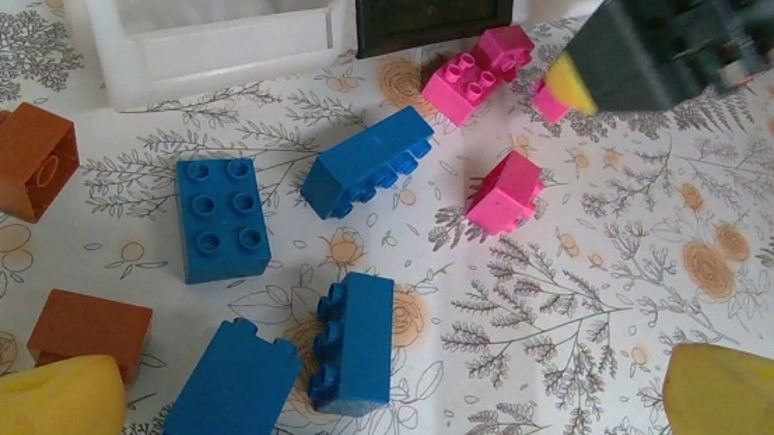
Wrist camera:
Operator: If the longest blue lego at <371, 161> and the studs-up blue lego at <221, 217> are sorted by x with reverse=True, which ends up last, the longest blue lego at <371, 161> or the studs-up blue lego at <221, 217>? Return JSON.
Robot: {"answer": "the studs-up blue lego"}
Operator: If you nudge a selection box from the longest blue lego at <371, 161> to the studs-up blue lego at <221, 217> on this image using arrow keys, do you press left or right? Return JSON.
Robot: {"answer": "left"}
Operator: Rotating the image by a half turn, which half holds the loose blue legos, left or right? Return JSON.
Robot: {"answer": "right"}
